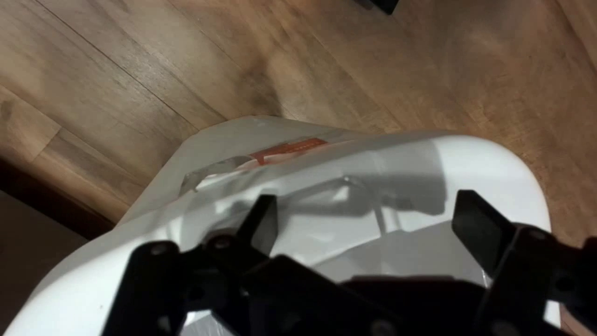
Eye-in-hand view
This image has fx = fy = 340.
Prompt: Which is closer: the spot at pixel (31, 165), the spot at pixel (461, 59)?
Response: The spot at pixel (31, 165) sits closer.

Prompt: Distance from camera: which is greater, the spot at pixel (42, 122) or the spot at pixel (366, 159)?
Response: I think the spot at pixel (42, 122).

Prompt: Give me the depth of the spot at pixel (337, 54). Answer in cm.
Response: 71.5 cm.

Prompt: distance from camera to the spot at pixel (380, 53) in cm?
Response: Depth: 74.0 cm.

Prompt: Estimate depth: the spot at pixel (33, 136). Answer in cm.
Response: Approximately 62.6 cm.

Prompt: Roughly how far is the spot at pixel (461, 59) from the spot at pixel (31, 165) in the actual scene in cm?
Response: About 92.4 cm.

